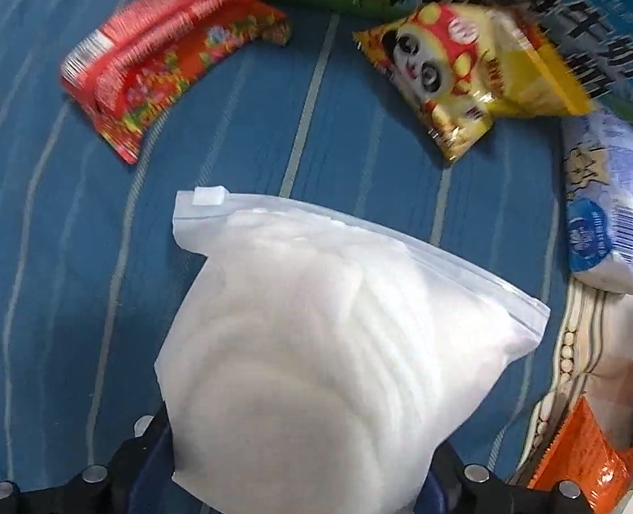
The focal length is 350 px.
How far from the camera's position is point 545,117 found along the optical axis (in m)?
0.165

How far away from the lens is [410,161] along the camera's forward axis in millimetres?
157

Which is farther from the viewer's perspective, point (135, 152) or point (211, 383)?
point (135, 152)

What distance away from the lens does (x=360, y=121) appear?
157 mm

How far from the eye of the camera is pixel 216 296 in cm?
9.4

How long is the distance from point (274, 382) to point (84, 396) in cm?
12.5

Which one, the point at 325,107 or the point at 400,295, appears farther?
the point at 325,107

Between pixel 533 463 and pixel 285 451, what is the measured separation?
0.168 m

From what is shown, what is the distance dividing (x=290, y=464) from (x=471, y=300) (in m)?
0.068

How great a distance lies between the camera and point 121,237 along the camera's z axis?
145mm

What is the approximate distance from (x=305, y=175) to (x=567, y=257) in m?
0.150

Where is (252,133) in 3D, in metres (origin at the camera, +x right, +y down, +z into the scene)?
(-0.029, -0.059, 0.153)

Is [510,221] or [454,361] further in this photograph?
[510,221]

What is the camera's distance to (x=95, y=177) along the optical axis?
5.79 inches

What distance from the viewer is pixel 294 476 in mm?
77

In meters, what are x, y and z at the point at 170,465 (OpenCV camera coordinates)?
(-0.043, 0.062, 0.083)

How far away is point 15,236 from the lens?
141 millimetres

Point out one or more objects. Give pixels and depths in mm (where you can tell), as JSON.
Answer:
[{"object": "orange pack", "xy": [586, 460]}, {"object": "yellow panda snack bag", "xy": [467, 64]}, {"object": "blue striped cloth", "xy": [56, 267], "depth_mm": 141}, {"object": "red tissue pack", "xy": [163, 51], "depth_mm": 135}]
